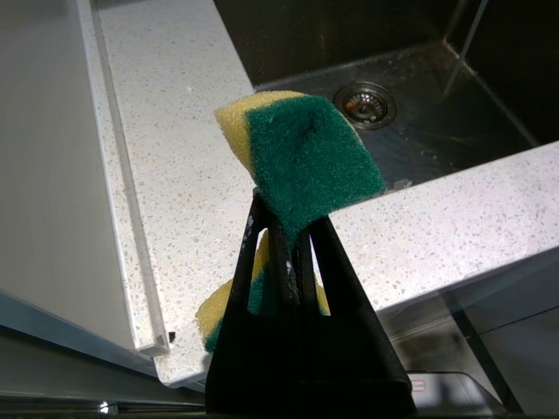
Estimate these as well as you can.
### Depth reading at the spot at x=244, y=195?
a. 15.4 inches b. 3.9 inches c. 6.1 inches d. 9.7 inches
a

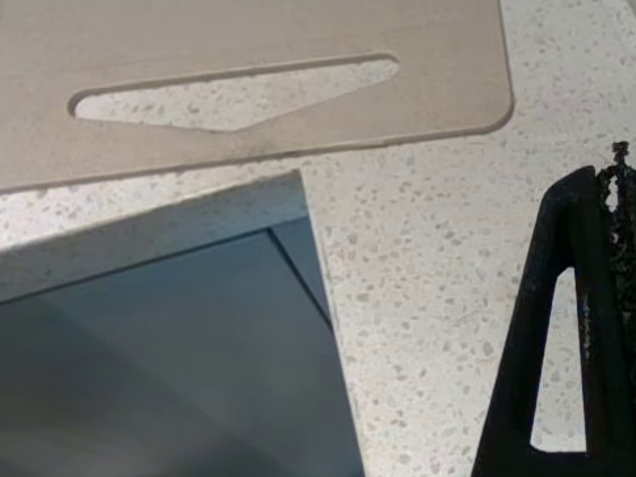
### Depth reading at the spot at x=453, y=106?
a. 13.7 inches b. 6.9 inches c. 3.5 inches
a

